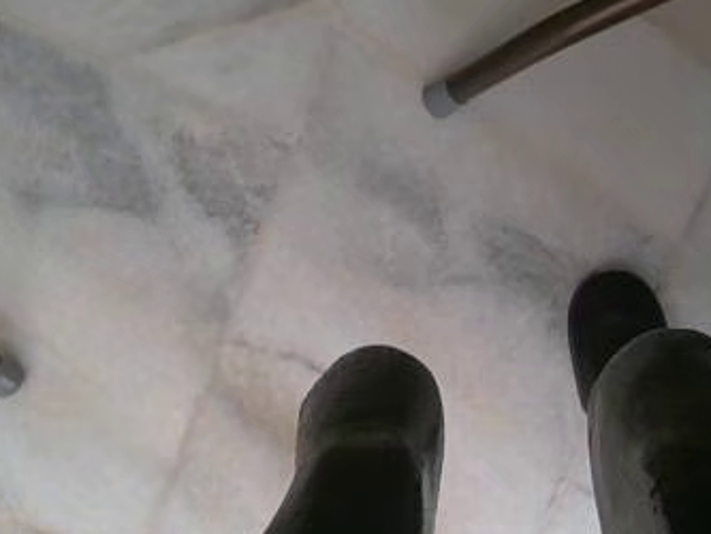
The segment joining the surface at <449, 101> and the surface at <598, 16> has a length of 11.3cm.
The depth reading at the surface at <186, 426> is 62.5cm.
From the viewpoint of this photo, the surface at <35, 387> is 64.6cm away.
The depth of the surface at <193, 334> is 62.2cm.
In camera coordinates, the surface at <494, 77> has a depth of 55.2cm.
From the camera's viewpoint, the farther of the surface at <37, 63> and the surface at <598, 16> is the surface at <37, 63>.
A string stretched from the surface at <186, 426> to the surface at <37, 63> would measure 26.9cm.
